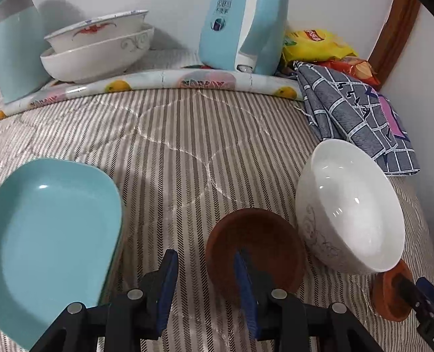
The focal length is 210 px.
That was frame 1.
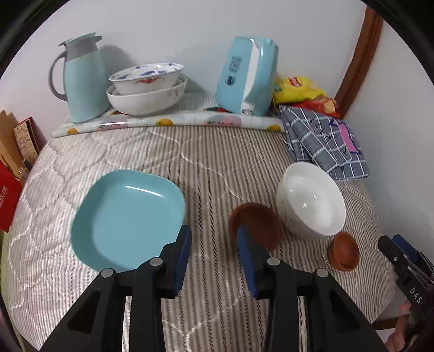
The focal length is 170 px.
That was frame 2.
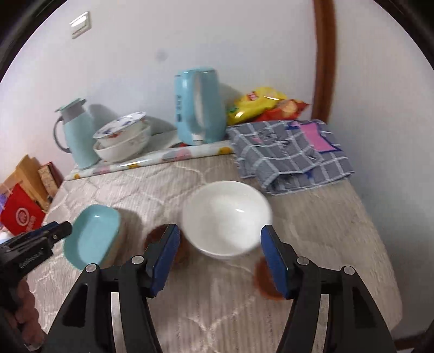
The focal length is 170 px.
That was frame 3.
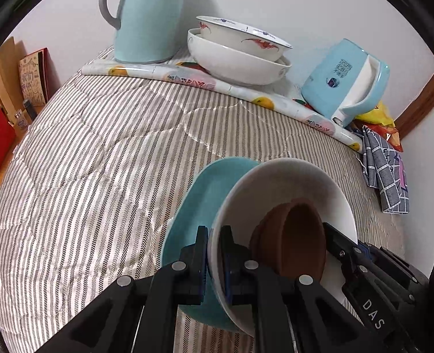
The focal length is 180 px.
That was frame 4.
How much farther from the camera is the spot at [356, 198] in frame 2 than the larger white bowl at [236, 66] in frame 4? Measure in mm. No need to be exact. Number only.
77

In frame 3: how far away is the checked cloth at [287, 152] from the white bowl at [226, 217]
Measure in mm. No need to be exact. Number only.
203

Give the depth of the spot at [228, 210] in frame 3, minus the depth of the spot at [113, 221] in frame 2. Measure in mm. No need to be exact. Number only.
76

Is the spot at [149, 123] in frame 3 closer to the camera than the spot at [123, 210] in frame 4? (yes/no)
no

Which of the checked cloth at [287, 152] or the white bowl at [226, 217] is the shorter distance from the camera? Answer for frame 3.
white bowl

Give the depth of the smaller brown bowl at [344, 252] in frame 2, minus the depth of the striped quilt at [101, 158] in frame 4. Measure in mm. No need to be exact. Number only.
43

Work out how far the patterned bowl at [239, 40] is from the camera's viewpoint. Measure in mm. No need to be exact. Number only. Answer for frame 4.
199

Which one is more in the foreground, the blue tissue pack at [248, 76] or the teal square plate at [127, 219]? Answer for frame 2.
teal square plate

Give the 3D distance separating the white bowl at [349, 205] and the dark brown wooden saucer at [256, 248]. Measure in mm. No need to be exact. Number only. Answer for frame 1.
115

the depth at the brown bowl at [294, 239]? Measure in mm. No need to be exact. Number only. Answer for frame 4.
121

